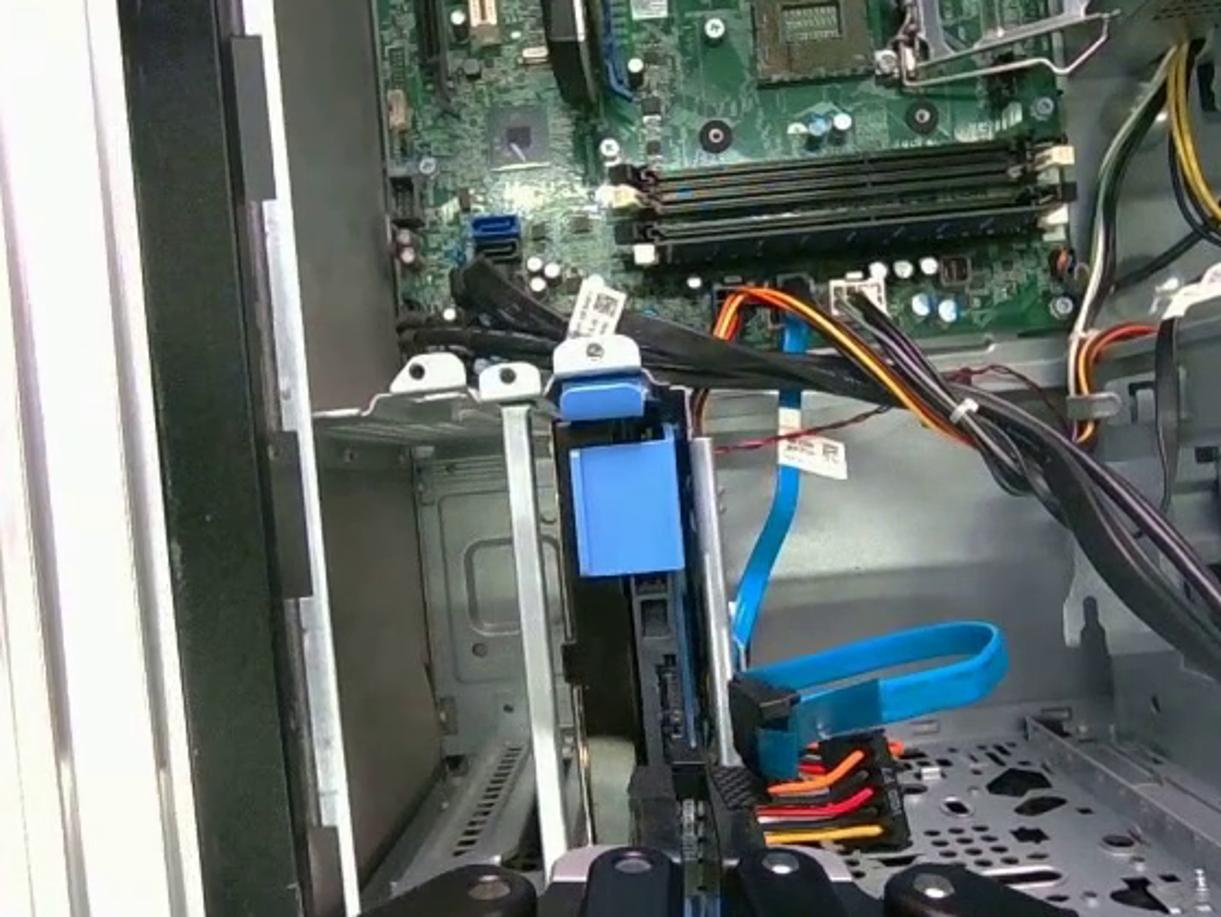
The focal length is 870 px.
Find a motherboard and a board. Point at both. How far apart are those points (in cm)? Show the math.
Motherboard: at (668, 117), depth ≈ 31.7 cm
Board: at (493, 143), depth ≈ 31.7 cm
Gap across the image ≈ 6.5 cm
Depth gap = 31.7 - 31.7 = 0.0 cm
Straight-line distance = sqrt(gap across the image^2 + depth gap^2) = sqrt(6.5^2 + 0.0^2) = 6.5 cm
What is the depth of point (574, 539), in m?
0.178
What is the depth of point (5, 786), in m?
0.342
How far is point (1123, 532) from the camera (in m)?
0.221
